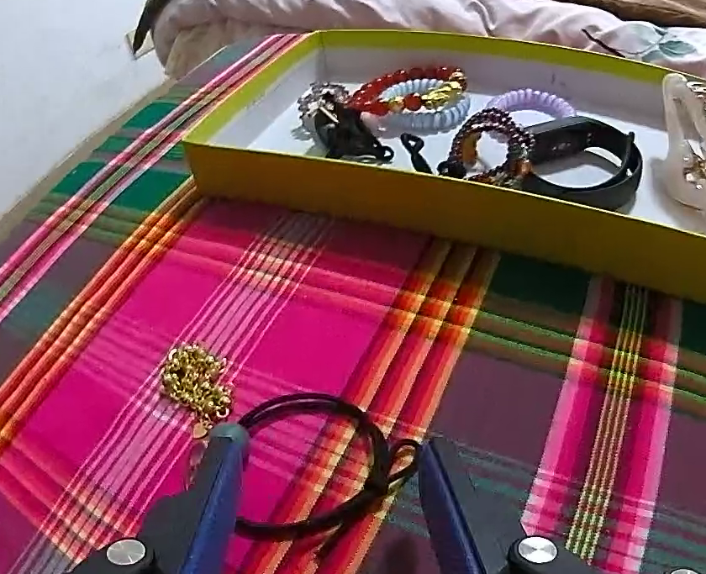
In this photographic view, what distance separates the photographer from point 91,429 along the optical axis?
0.168m

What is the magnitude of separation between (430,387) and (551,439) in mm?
43

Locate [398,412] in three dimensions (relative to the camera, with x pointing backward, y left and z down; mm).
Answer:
(-160, -15, 39)

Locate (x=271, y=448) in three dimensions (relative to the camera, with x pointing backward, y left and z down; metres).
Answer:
(-0.156, 0.026, 0.051)

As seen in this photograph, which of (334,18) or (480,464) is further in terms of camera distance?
(334,18)

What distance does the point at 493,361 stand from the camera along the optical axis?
0.168 meters

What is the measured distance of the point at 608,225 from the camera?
6.56 inches

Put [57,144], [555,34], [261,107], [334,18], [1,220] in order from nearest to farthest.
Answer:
[261,107] < [555,34] < [334,18] < [1,220] < [57,144]

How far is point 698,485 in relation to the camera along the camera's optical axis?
125mm

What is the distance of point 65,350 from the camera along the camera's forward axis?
0.197 meters

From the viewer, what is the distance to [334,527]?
0.136 metres

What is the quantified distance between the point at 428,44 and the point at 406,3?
15.01 inches

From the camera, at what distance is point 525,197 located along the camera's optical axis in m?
0.174

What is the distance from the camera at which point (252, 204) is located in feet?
0.806

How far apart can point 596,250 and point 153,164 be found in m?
0.248

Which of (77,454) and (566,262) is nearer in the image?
(77,454)

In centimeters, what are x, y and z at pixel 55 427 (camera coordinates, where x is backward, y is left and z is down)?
(-17.0, 11.4, 5.3)

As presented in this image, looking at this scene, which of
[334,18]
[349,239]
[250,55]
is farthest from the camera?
[334,18]

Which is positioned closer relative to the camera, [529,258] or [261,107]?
[529,258]

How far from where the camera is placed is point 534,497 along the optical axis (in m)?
0.134

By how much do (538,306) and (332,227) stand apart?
94 millimetres

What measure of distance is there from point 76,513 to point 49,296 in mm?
121

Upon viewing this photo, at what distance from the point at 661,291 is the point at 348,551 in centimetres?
14.9
